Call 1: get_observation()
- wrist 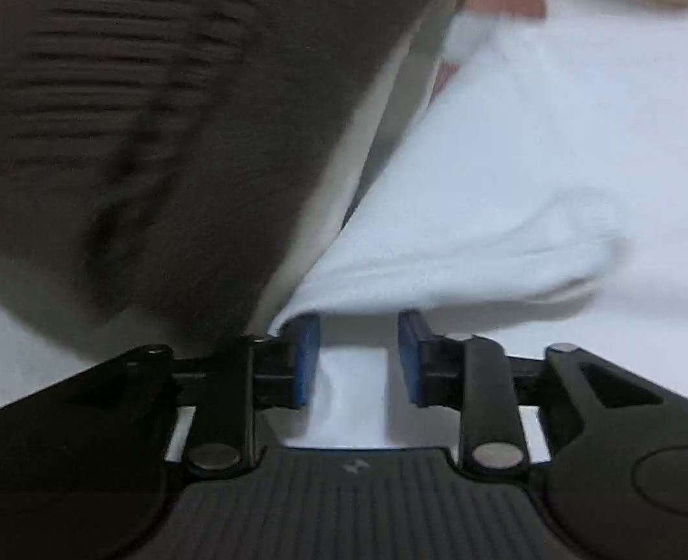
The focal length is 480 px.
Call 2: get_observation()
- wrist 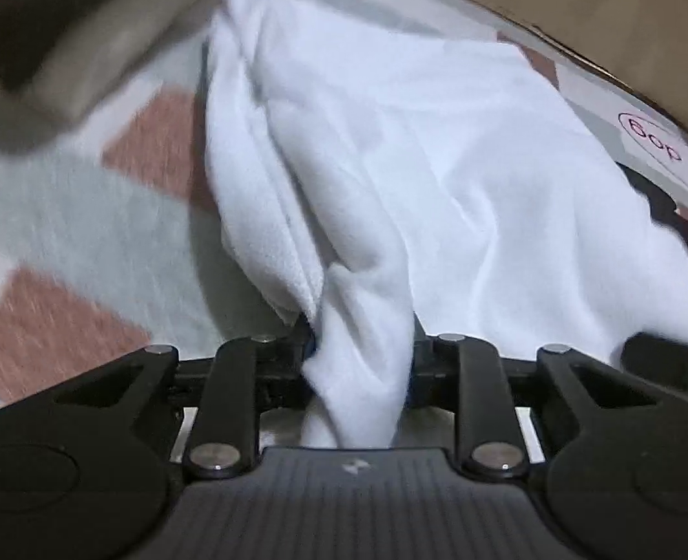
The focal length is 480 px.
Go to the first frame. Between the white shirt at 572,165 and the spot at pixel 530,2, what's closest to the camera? The white shirt at 572,165
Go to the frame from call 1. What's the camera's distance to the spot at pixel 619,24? Around 33.9 cm
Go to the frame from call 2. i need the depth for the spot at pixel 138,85 Around 23.5 cm
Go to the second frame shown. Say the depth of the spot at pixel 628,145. Around 38.4 cm
